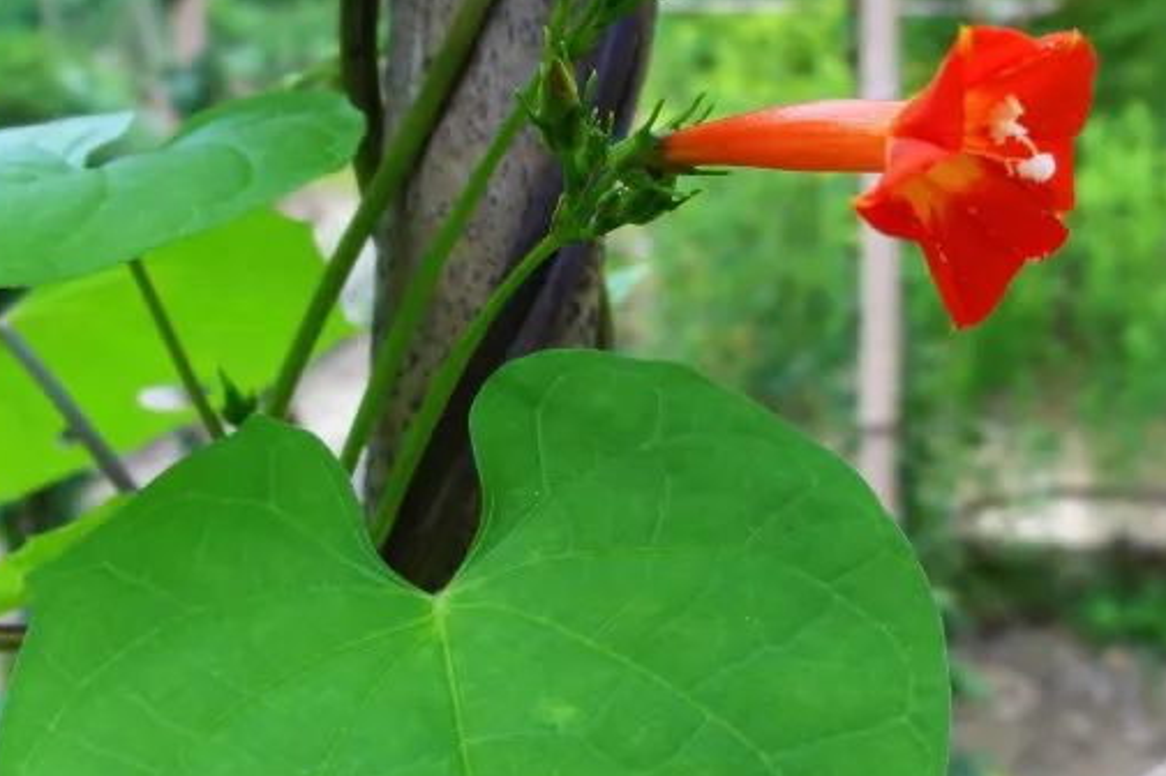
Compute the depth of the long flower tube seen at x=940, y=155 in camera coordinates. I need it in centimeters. 22.9
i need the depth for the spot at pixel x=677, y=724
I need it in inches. 8.6
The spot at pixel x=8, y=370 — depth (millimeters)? 331
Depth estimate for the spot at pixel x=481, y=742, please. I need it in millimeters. 218
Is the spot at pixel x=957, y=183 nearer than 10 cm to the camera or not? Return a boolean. false
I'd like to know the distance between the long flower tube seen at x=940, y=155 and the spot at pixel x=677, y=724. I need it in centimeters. 5.1
